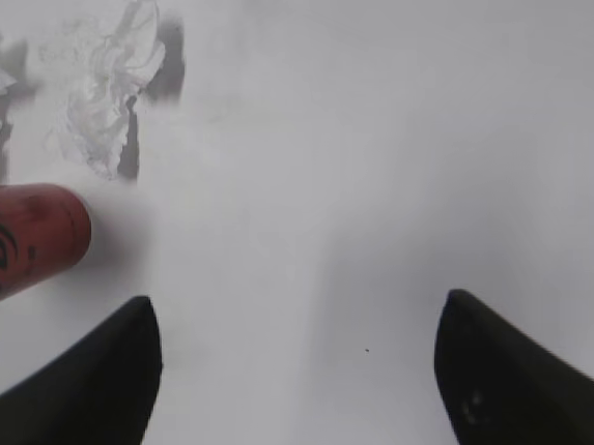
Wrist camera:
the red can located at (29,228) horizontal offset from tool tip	4.9 inches to the left
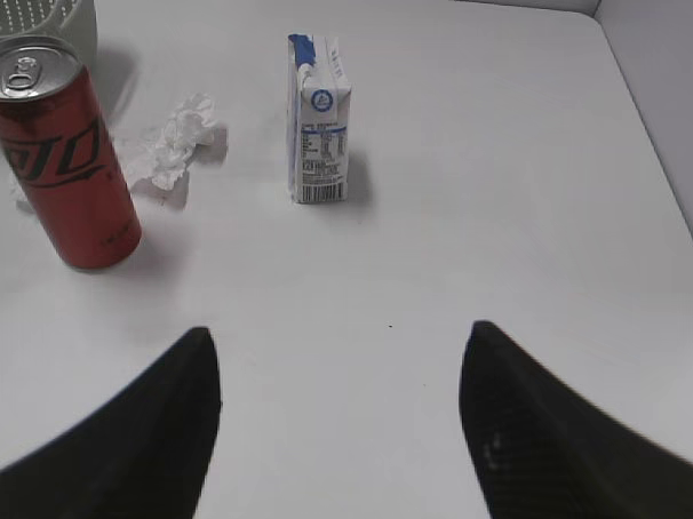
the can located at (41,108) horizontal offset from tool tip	5.6 inches to the left
